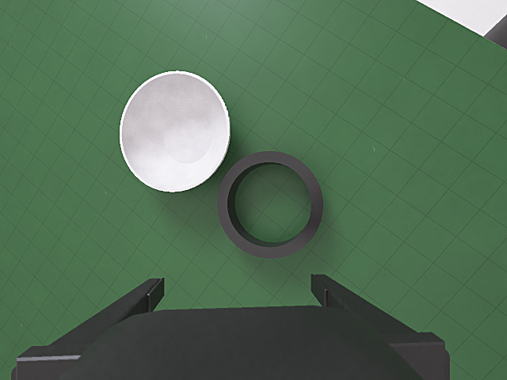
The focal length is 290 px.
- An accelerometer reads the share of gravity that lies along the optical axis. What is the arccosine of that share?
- 13 deg.
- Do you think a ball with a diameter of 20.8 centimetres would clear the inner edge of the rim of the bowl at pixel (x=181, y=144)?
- No.
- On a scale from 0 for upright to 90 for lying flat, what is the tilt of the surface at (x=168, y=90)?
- 41 deg.
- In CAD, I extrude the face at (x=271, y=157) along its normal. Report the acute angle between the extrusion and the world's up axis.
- 0 deg.
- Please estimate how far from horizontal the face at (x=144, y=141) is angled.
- 42 deg.
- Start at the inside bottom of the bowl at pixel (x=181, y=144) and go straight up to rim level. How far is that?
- 3.1 centimetres.
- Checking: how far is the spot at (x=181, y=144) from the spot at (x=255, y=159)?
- 8.8 centimetres.
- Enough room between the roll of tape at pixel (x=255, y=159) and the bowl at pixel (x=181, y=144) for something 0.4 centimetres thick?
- Yes.
